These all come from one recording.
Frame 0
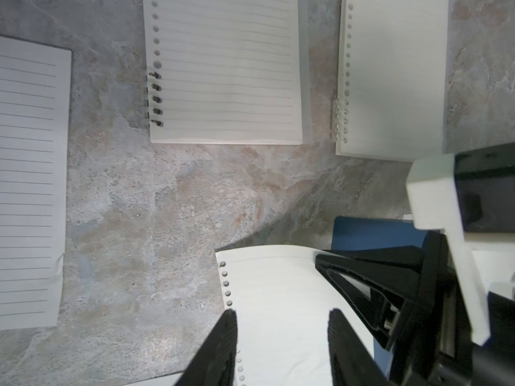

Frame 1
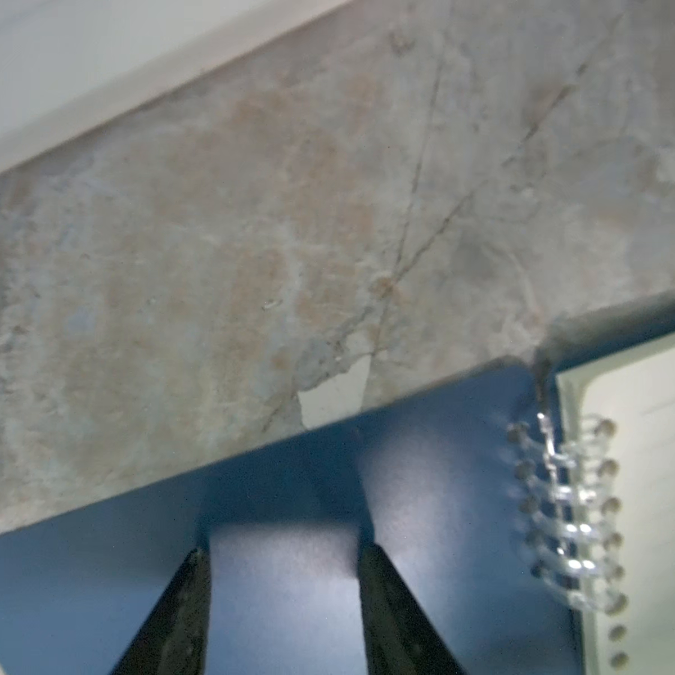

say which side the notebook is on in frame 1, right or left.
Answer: Right.
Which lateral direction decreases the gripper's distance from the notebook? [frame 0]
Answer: Right.
